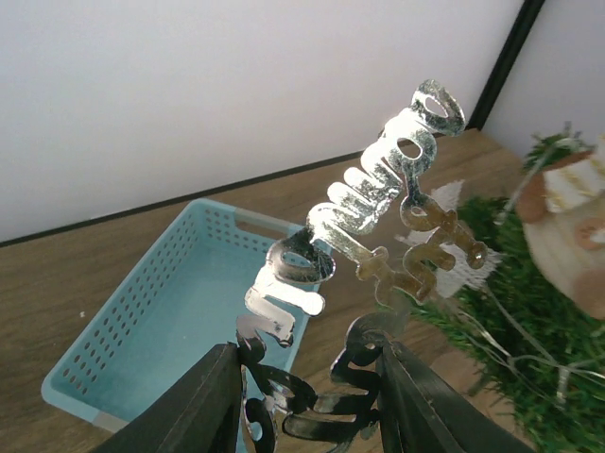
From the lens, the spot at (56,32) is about 43cm away.
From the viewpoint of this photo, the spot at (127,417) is 40cm away.
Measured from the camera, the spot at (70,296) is 49cm away.
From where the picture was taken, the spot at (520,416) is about 26cm away.
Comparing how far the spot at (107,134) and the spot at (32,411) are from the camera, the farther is the spot at (107,134).
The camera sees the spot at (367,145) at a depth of 83cm.
